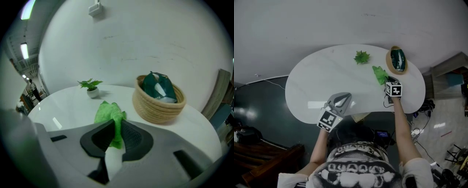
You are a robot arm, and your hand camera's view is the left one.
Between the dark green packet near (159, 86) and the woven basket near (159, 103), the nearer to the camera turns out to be the woven basket.
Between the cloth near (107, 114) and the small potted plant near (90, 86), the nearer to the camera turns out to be the cloth.
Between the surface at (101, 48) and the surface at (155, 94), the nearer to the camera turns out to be the surface at (155, 94).
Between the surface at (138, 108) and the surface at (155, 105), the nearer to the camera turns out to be the surface at (155, 105).
